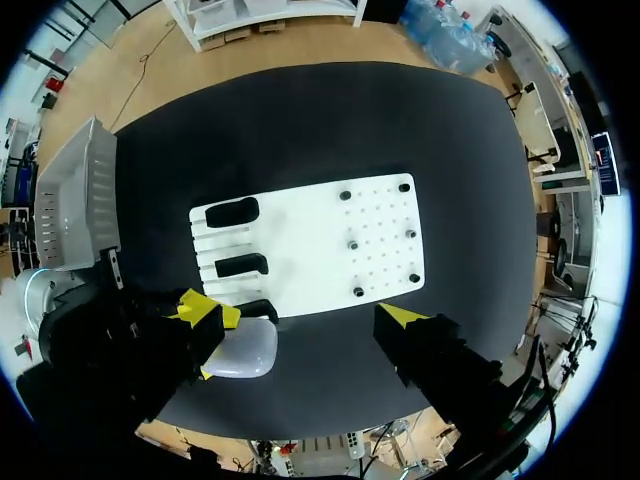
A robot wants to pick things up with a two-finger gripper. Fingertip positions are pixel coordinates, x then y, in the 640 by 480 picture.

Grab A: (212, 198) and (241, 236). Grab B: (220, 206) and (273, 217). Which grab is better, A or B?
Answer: A

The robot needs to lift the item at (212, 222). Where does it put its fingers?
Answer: [[232, 193], [239, 234]]

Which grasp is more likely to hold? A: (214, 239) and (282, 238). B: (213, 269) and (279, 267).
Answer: B

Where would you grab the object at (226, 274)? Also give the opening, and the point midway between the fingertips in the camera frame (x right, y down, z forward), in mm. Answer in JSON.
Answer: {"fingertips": [[242, 245], [247, 280]], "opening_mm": 43, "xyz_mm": [-74, 36, 242]}

